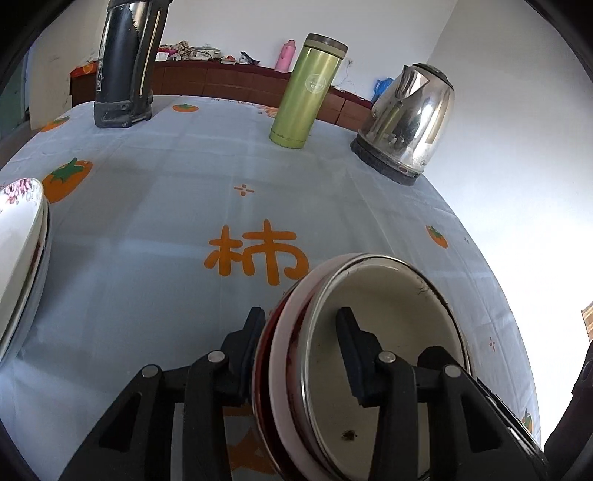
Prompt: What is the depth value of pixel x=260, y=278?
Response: Maybe 6.4 in.

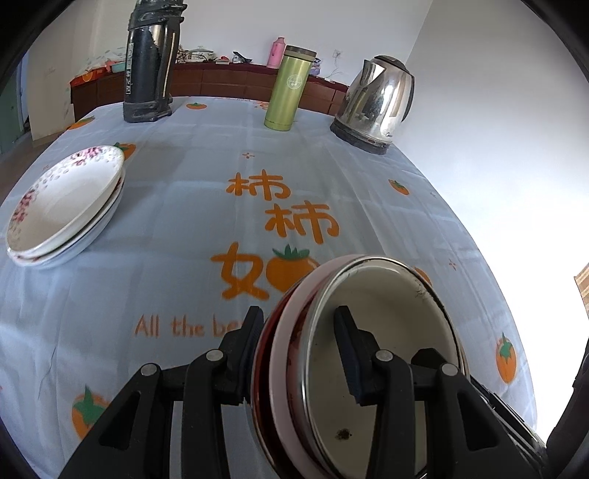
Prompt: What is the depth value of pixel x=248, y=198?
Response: Maybe 10.1 in.

